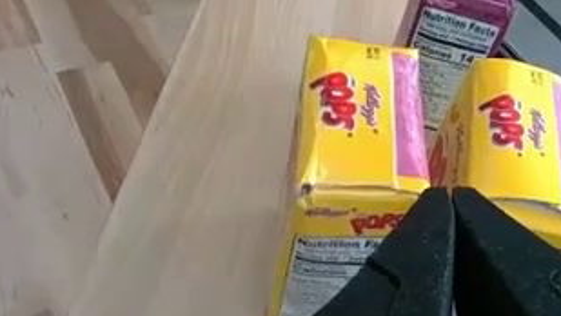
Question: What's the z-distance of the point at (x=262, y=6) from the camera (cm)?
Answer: 41.0

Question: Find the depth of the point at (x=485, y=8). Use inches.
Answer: 9.5

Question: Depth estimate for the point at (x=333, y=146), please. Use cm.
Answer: 17.8

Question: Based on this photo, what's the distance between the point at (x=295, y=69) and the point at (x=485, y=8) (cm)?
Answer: 15.6

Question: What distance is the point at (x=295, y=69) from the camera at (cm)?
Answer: 37.5

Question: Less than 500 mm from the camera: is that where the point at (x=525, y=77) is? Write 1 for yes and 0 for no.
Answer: 1

